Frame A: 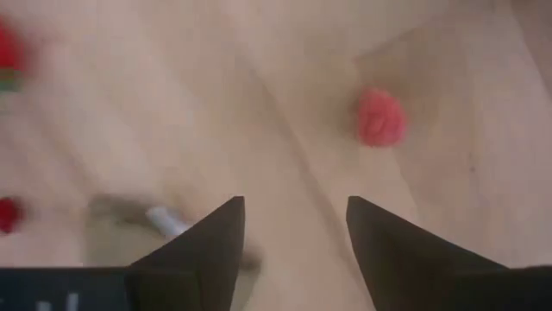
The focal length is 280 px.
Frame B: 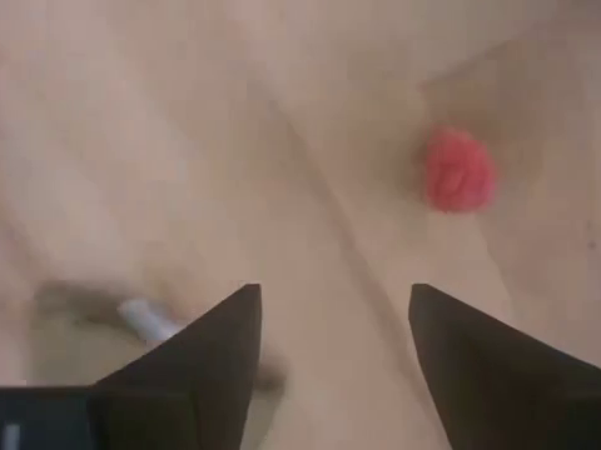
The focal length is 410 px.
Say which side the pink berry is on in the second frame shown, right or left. right
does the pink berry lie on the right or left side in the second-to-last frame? right
